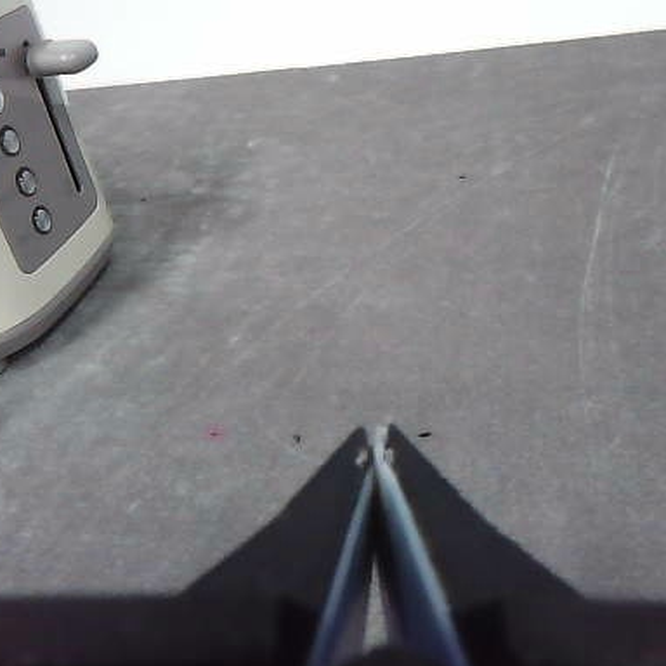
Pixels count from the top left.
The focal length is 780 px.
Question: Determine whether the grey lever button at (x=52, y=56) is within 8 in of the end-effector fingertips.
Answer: no

